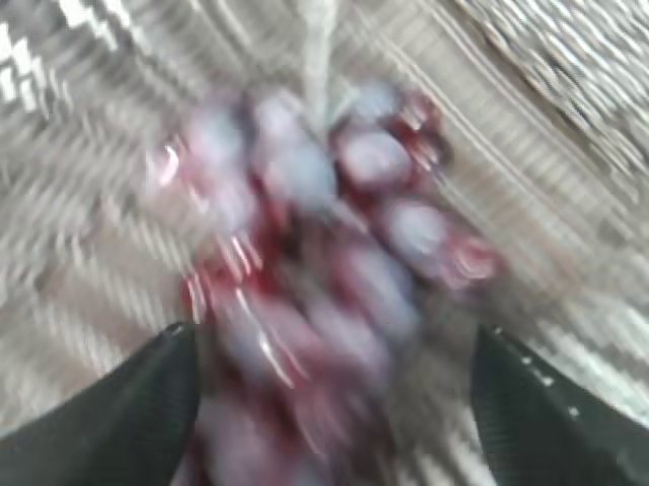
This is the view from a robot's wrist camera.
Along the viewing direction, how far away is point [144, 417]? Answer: 9.0 cm
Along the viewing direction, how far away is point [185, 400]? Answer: 11.0 cm
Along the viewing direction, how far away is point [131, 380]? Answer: 9.1 cm
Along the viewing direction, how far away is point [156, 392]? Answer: 9.5 cm
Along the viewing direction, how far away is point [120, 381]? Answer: 9.0 cm
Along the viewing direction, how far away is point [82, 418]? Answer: 7.9 cm
